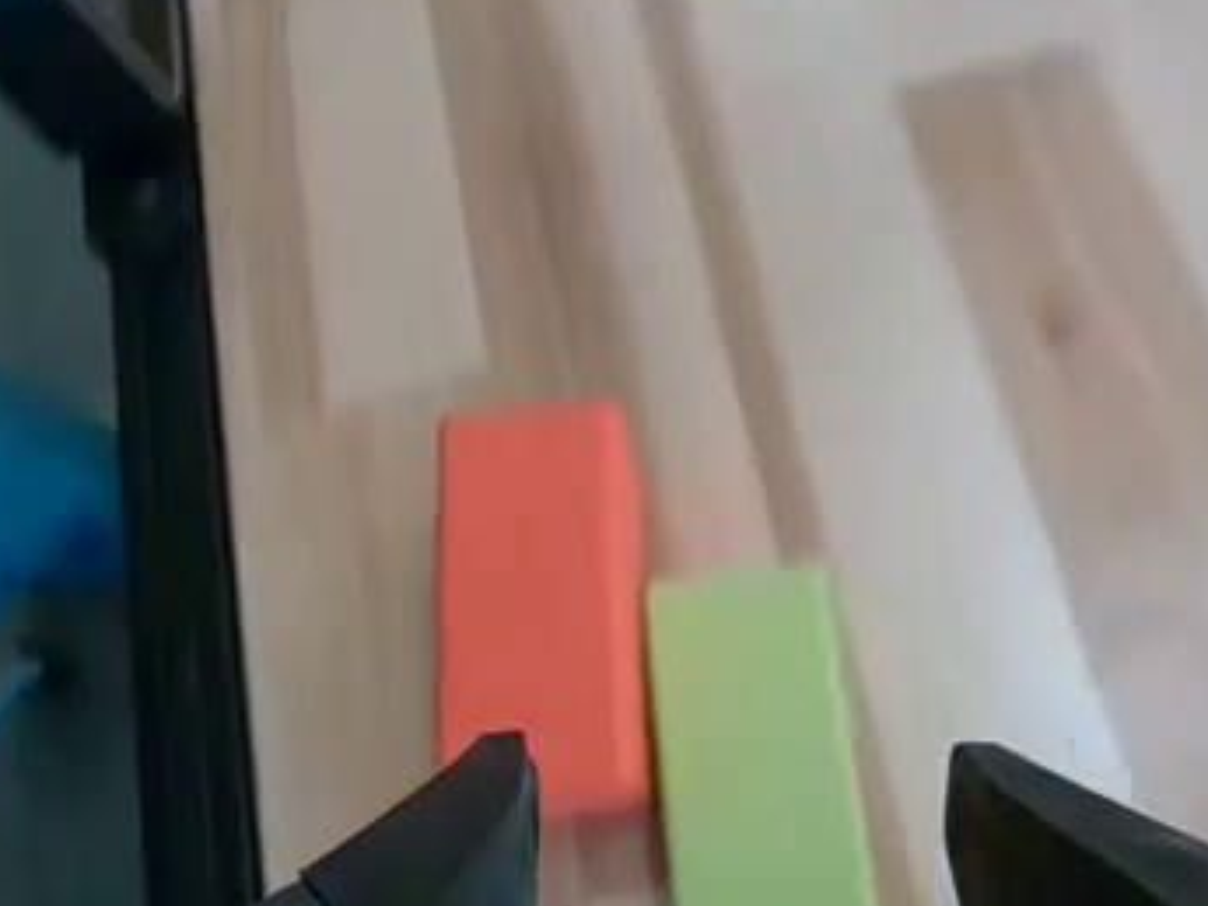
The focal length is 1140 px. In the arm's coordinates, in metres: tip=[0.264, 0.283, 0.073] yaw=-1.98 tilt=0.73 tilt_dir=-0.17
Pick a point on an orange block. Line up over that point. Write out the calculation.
Orange block: at (540, 603)
Going straight down, the gripper lands at: (799, 856)
Offset right in the image ≈ -0.035 m
Offset up in the image ≈ 0.035 m
Image right, in the arm's axes = (cos(yaw), sin(yaw)) = (cos(-1.98), sin(-1.98)) = (-0.398, -0.917)
Image up, in the arm's axes = (-sin(yaw), cos(yaw)) = (0.917, -0.398)
Move = offset right × image right + offset up × image up = -0.035 × (-0.398, -0.917) + 0.035 × (0.917, -0.398) = (0.046, 0.018) m
New position = tip + move = (0.264, 0.283) + (0.046, 0.018) = (0.310, 0.301) m
Distance to move = √(0.046² + 0.018²) = 0.049 m
Lined up before the move (within 0.02 m)? 0.049 ≥ 0.02, so no
